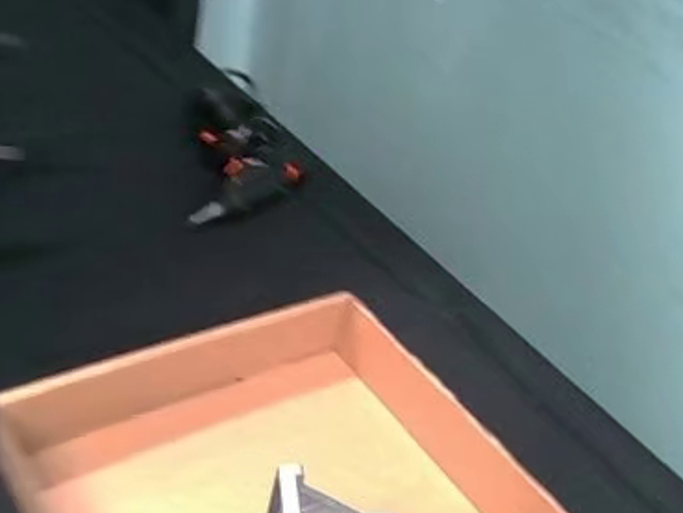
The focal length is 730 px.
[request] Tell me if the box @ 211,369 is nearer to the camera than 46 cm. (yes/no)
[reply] Yes.
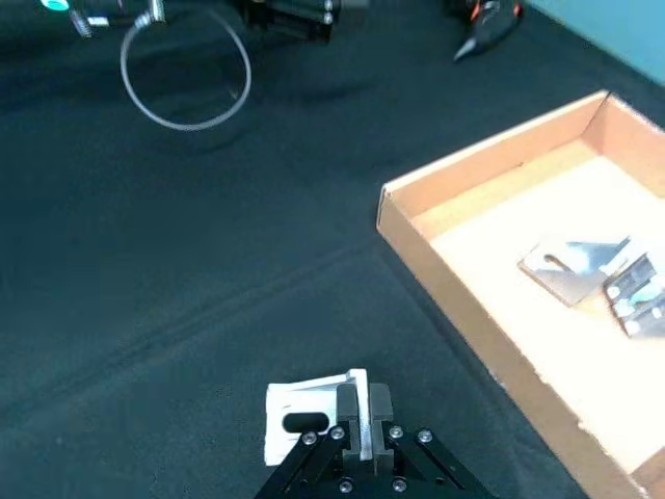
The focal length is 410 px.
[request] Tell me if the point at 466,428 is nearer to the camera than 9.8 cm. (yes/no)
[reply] No.
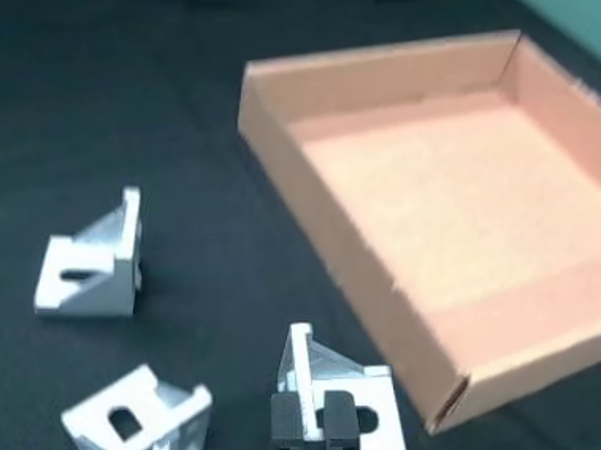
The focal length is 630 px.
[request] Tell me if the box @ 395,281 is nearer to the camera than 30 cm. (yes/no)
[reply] Yes.
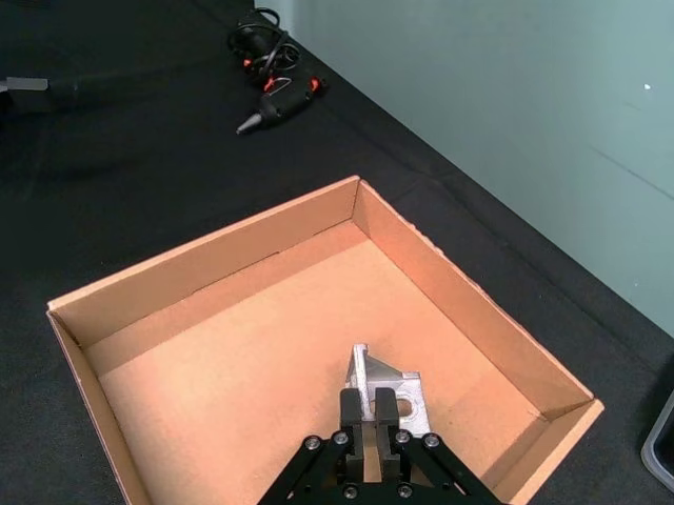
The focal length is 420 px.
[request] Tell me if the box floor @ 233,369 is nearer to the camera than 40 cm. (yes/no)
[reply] Yes.
